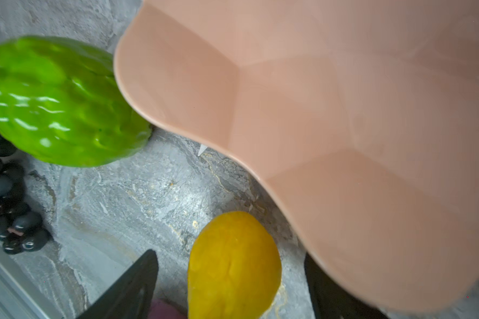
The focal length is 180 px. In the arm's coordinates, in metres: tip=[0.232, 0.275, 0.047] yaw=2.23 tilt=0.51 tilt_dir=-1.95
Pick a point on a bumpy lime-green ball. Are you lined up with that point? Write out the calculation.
Bumpy lime-green ball: pixel (58, 107)
Going straight down, the gripper lands at: (242, 230)
Error right in the image ≈ -0.075 m
Error up in the image ≈ 0.073 m
Image right, in the arm's axes = (cos(yaw), sin(yaw)) = (cos(2.23), sin(2.23)) = (-0.612, 0.790)
Image up, in the arm's axes = (-sin(yaw), cos(yaw)) = (-0.790, -0.612)
Move = error right * image right + error up * image up = -0.075 * (-0.612, 0.790) + 0.073 * (-0.790, -0.612) = (-0.012, -0.104) m
Target = tip + move = (0.232, 0.275) + (-0.012, -0.104) = (0.220, 0.171) m
Length of the move = sqrt((-0.012)^2 + (-0.104)^2) = 0.105 m
Lined up (within 0.02 m)? 0.105 >= 0.02, so no
